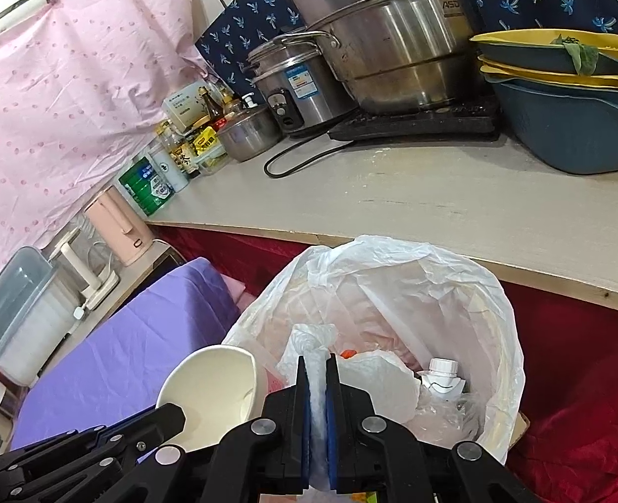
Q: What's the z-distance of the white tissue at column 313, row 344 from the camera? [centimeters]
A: About 12.5 centimeters
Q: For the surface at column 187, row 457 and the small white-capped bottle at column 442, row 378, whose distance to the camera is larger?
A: The small white-capped bottle at column 442, row 378
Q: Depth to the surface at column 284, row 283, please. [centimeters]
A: About 28.8 centimeters
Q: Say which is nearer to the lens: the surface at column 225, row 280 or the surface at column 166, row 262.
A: The surface at column 225, row 280
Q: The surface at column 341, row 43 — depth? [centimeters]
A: About 35.2 centimeters
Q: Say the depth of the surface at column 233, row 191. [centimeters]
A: About 62.6 centimeters
